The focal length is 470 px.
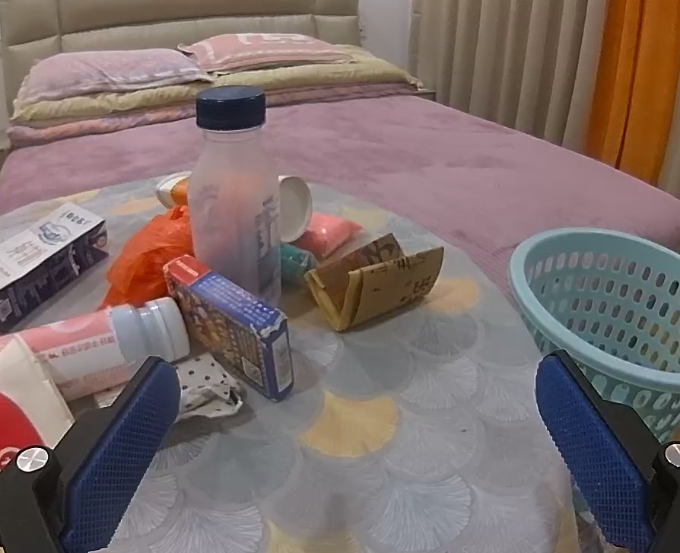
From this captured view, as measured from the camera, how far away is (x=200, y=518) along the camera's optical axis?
0.644 feet

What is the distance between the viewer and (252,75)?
1.65m

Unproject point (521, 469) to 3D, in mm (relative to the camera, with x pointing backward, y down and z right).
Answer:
(-224, 106, 96)

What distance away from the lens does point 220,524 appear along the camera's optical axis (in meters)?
0.20

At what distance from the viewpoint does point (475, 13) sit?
2.14 meters

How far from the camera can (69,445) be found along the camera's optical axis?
7.6 centimetres

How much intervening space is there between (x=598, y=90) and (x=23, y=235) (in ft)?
6.89

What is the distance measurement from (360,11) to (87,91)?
174.7 cm

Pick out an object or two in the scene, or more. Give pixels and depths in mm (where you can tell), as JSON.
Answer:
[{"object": "blue box", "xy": [230, 329], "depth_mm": 246}, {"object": "table", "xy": [344, 528], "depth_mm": 198}, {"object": "tall clear bottle", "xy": [236, 200]}, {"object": "orange plastic bag", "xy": [150, 257], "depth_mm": 289}]

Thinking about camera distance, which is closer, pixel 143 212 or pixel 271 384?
pixel 271 384

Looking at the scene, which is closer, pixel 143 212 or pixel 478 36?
pixel 143 212

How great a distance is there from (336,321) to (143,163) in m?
1.02

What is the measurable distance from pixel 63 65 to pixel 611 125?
2.21m

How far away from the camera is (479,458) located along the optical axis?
23.2cm

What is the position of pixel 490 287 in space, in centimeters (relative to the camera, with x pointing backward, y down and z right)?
(-36.5, 1.0, 12.1)

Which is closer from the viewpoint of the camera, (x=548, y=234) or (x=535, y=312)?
(x=535, y=312)

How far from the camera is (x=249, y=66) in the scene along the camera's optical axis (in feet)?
5.52

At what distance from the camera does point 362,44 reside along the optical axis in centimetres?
256.9
